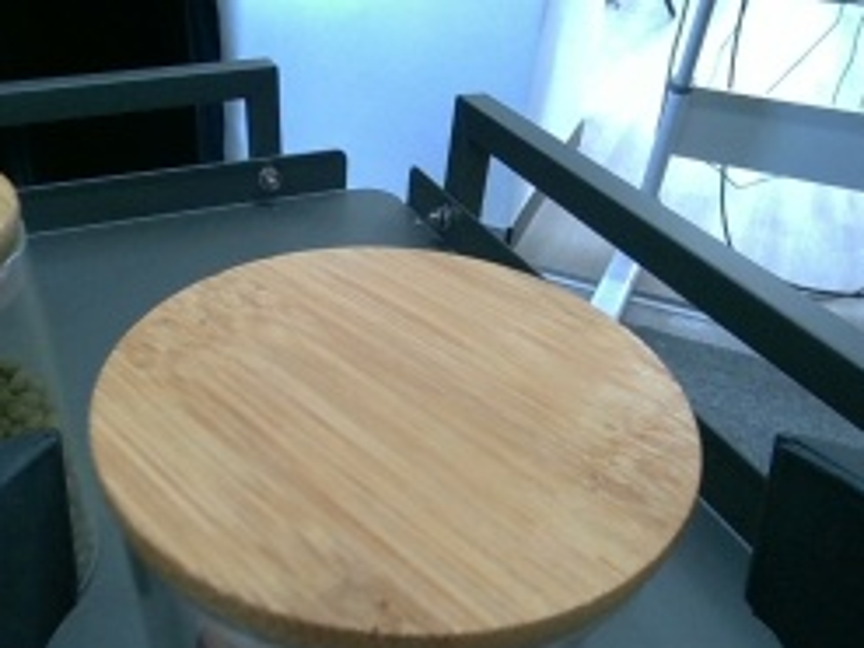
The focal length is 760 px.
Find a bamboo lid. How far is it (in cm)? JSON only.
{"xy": [397, 439], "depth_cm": 7.9}
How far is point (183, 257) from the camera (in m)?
0.291
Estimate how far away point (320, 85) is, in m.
1.666
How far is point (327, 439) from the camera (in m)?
0.079
